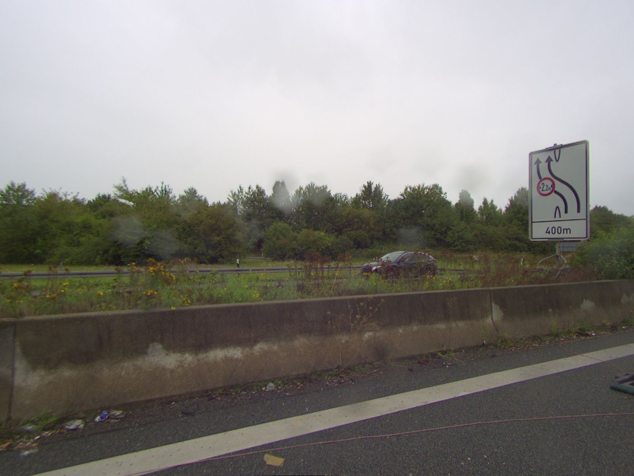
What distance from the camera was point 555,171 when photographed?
8.94m

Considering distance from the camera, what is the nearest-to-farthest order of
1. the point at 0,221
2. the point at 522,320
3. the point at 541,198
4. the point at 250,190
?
the point at 522,320, the point at 541,198, the point at 0,221, the point at 250,190

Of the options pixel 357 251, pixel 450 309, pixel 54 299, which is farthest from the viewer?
pixel 357 251

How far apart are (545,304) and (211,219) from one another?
30888 mm

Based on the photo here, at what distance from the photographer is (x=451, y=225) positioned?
6188 centimetres

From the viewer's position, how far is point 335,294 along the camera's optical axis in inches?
187

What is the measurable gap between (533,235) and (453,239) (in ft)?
176

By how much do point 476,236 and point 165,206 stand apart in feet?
157

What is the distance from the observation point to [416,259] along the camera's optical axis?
8.12 metres

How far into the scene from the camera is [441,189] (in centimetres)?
6931

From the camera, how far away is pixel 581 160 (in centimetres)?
853

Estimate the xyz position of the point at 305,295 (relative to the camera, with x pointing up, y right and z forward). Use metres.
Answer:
(-0.69, -0.15, 4.88)

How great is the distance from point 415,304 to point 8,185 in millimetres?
41647

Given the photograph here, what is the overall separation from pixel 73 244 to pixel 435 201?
53.1 meters

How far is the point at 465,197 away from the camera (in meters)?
67.0

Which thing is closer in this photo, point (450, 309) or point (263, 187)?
point (450, 309)

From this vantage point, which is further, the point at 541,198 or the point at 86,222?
the point at 86,222

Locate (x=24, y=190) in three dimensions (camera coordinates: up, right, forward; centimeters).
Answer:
(424, -2759, 3550)

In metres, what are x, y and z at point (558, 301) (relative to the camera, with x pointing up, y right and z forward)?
(-1.08, 4.28, 7.14)

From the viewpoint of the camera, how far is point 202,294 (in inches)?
175

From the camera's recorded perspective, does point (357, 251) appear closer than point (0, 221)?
No

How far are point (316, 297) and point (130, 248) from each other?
3060cm

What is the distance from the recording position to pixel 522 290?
661 centimetres
